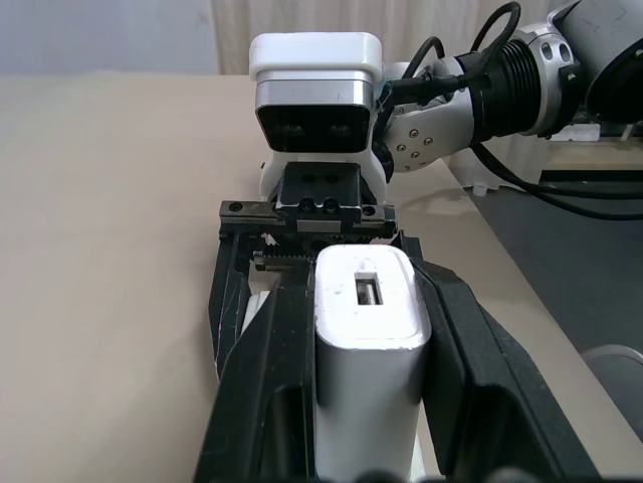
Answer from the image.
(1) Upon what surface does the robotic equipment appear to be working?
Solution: A plain beige tabletop
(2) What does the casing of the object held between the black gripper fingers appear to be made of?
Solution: White plastic
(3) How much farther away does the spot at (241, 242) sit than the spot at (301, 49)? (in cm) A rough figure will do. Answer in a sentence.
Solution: The spot at (241, 242) is farther from the camera than the spot at (301, 49) by 5 cm.
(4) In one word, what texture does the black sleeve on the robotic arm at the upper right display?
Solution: Ribbed
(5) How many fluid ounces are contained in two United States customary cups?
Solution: Two United States customary cups contain 16 fluid ounces.
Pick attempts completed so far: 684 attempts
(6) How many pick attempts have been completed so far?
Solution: 684 attempts
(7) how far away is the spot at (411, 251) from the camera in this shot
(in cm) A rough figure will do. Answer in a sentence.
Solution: Relative to the camera, the spot at (411, 251) sits at a depth of 18 cm.
